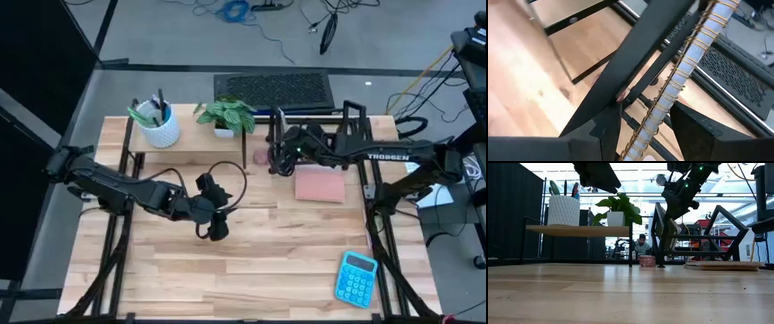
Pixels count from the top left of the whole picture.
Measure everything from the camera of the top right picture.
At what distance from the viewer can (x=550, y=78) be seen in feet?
0.93

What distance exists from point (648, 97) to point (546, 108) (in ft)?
0.63

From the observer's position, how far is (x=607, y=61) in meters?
0.32

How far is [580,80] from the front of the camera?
0.951 ft

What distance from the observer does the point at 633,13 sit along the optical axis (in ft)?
1.19

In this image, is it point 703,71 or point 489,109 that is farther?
point 703,71

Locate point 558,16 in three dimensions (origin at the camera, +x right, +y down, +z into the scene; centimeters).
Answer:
(-8.3, -7.4, 16.3)

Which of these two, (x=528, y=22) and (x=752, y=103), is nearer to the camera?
(x=528, y=22)

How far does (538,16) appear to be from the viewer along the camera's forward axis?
6.07 inches

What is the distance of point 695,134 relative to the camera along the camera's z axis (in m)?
0.07

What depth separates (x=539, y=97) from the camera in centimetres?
26.6

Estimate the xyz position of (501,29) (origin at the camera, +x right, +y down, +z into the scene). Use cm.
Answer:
(-28.6, -11.4, 31.4)

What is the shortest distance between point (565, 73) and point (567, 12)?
0.501ft

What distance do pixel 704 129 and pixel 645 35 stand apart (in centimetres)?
5.7

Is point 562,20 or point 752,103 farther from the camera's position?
point 752,103

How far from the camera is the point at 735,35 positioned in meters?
1.50

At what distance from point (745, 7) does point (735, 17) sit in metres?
0.27

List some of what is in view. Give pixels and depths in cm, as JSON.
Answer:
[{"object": "spiral notebook", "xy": [675, 85], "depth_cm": 8.1}]
